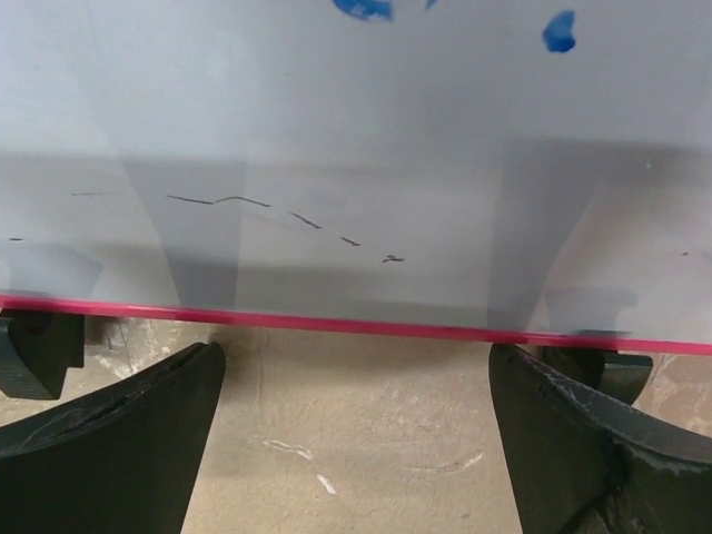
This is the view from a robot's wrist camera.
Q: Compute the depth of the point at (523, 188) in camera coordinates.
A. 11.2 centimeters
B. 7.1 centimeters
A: B.
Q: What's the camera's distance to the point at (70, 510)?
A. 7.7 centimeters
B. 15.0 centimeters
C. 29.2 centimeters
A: A.
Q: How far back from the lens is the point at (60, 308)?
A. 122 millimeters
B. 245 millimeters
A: A.
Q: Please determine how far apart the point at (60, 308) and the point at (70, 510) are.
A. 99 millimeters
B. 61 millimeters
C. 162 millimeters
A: B.
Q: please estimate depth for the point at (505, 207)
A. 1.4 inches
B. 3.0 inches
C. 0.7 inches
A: B.
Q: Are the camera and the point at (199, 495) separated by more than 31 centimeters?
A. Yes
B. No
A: B.
